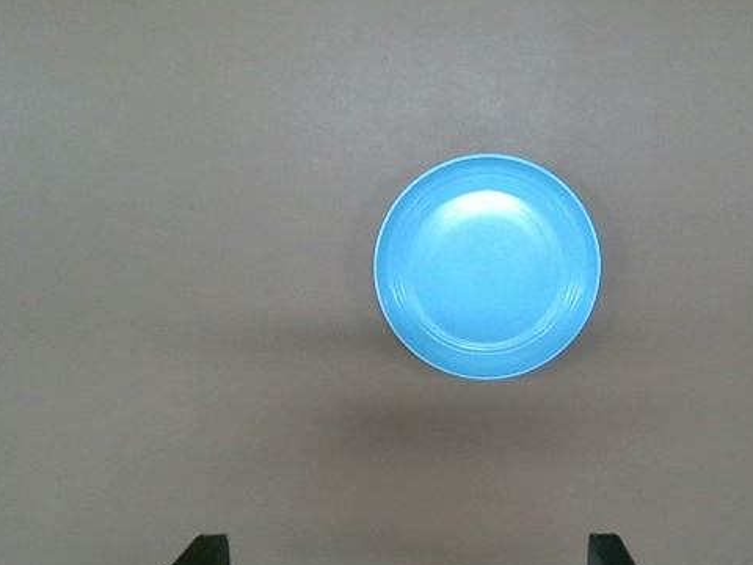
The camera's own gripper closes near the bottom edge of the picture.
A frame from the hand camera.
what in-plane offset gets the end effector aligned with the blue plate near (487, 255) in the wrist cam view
Right by 1.7 inches / up by 3.3 inches

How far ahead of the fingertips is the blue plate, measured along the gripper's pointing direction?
About 15.4 inches

